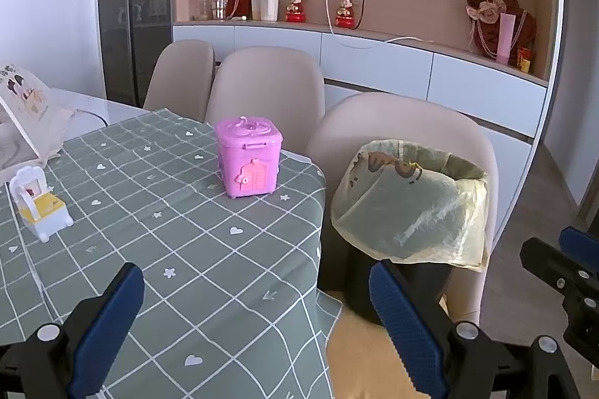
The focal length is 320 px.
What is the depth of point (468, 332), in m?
0.06
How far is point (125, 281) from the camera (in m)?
0.10
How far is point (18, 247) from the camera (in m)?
0.33
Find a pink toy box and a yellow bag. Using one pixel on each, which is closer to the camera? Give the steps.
Pink toy box: pixel (249, 158), depth: about 41.4 cm
Yellow bag: pixel (413, 211), depth: about 37.4 cm
Compare the depths: 37.4 < 41.4
Closer to the camera: yellow bag
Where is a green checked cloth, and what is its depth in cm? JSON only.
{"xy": [175, 253], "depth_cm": 35.0}
